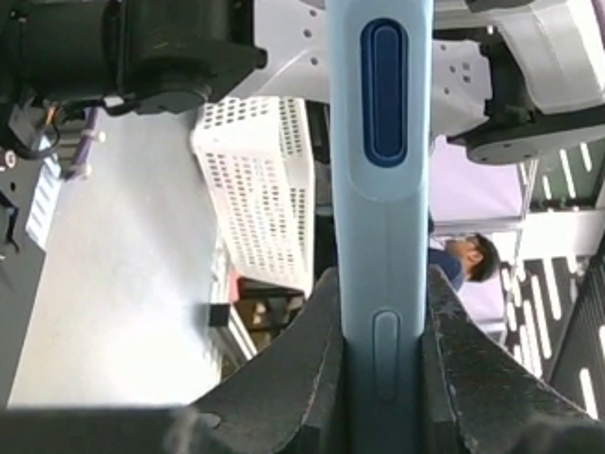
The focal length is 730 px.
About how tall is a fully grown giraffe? A fully grown giraffe is usually about 4.5 to 5.5 metres tall.
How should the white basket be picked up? Hold it firmly by its rim on opposite sides and keep it level so nothing inside falls out.
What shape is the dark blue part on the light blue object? A long, narrow oval
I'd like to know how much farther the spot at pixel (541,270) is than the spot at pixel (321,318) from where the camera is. Around 466.4 cm, I think.
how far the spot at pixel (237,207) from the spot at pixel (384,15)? 85.8 cm or so.
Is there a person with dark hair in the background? Yes, a person with dark hair can be seen in the background.
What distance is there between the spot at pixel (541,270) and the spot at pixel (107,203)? About 453.8 cm, straight-line.
